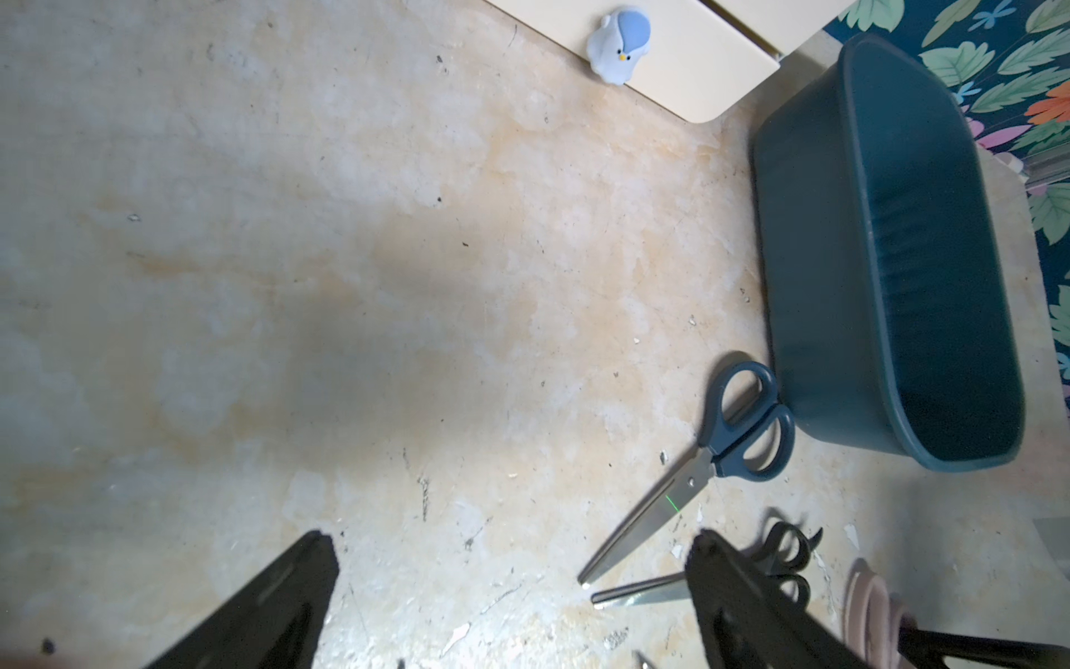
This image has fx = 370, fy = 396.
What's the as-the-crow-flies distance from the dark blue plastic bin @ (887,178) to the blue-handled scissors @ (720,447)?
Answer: about 27.2 cm
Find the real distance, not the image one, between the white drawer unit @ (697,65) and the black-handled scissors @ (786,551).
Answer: about 27.4 cm
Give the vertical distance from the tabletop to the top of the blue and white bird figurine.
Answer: about 4.2 cm
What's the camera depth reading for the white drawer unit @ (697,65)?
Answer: about 20.8 cm
